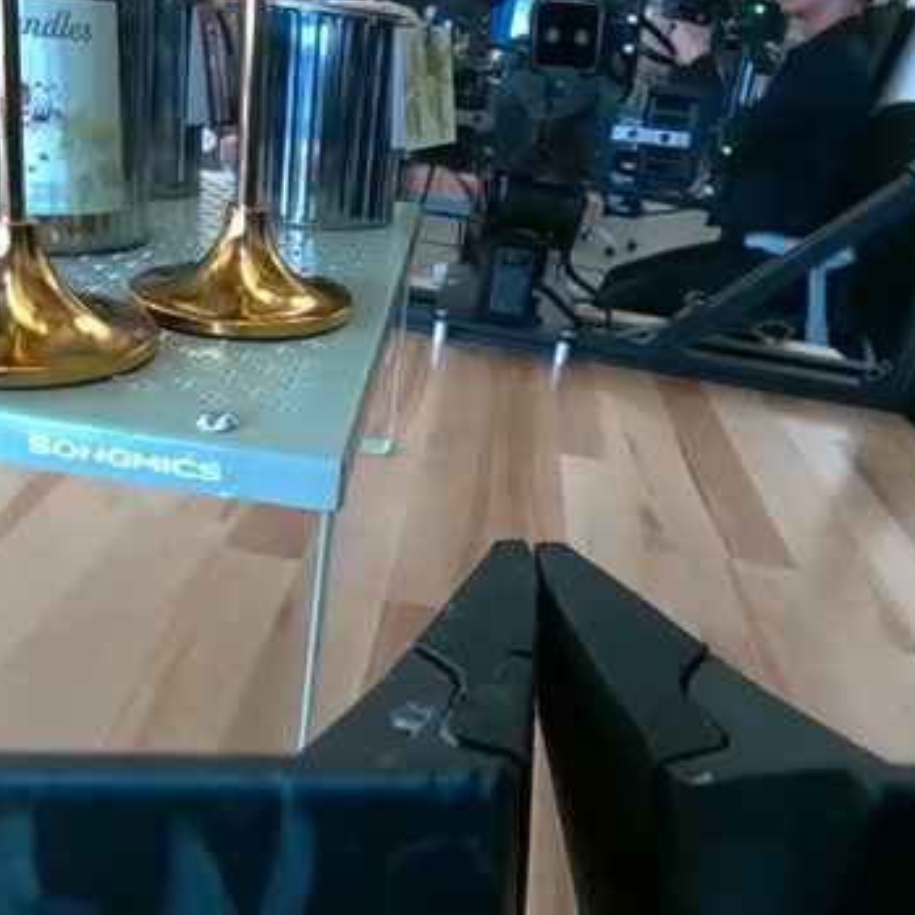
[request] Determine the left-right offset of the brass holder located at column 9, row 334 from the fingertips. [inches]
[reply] Left: 4.4 in.
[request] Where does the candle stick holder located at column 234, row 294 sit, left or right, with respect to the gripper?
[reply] Left.
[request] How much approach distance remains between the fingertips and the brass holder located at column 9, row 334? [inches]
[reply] 3.7 in.
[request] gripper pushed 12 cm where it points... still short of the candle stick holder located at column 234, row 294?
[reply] Yep.
